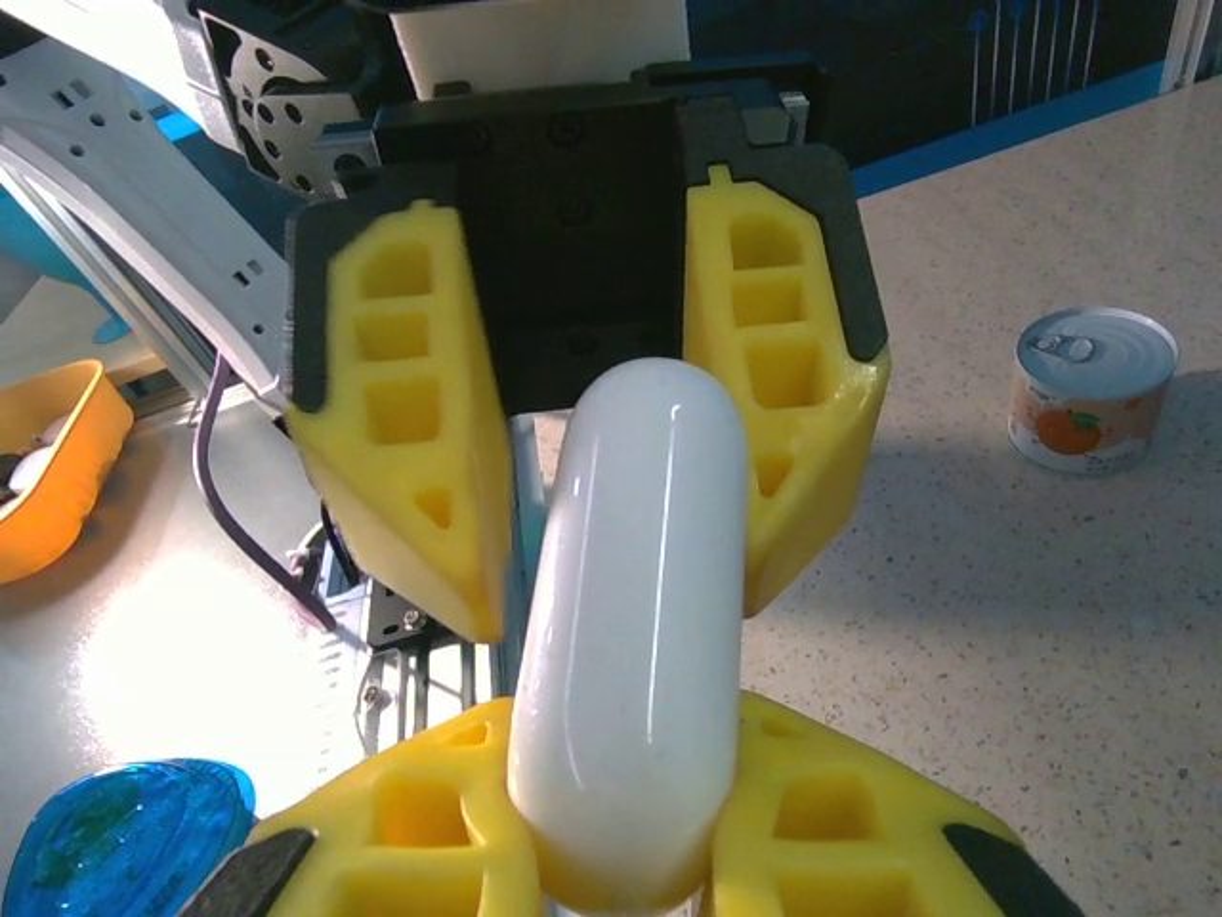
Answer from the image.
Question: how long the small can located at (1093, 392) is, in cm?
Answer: 10 cm

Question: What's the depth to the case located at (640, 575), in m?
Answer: 0.07 m

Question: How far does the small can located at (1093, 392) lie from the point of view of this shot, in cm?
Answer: 38 cm

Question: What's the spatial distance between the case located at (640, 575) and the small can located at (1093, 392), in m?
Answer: 0.40 m

